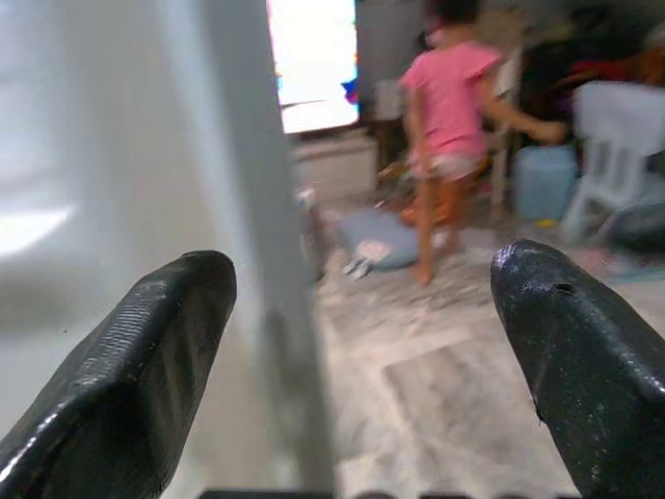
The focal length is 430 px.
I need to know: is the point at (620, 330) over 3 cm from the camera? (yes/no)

Yes

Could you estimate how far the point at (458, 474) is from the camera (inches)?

35.7 in

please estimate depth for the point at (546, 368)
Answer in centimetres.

7.6 cm

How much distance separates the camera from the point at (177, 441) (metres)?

0.075 m

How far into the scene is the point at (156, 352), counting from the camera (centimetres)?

6.3 cm

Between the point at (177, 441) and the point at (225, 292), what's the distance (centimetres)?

3.2 cm

